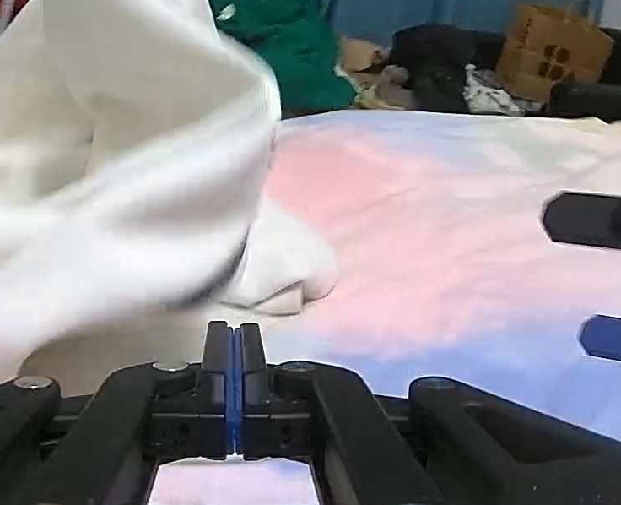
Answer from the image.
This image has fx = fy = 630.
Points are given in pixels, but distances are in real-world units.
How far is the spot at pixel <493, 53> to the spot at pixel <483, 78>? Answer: About 0.133 meters, straight-line.
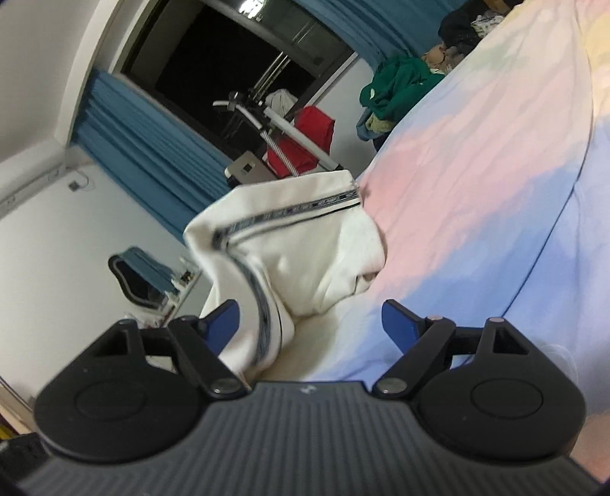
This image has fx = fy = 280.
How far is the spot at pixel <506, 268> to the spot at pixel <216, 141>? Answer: About 2.261 meters, straight-line.
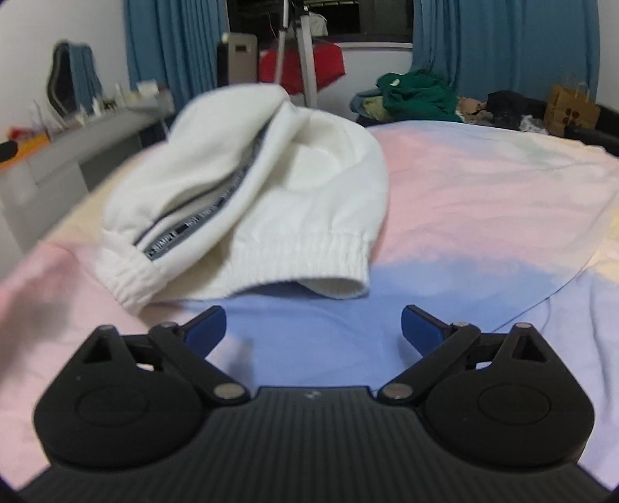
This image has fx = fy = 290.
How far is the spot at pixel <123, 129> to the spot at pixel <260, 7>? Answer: About 1.367 meters, straight-line.
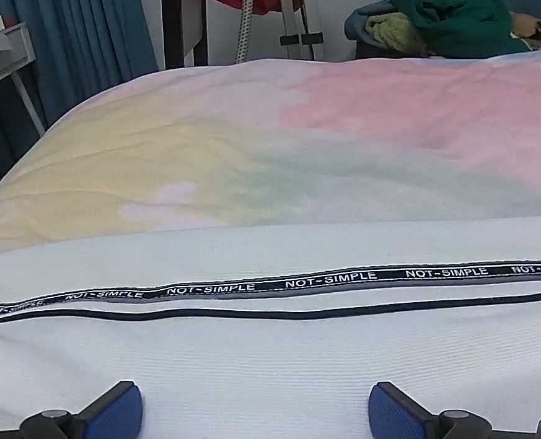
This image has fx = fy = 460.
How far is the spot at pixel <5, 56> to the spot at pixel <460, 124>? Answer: About 1.677 meters, straight-line.
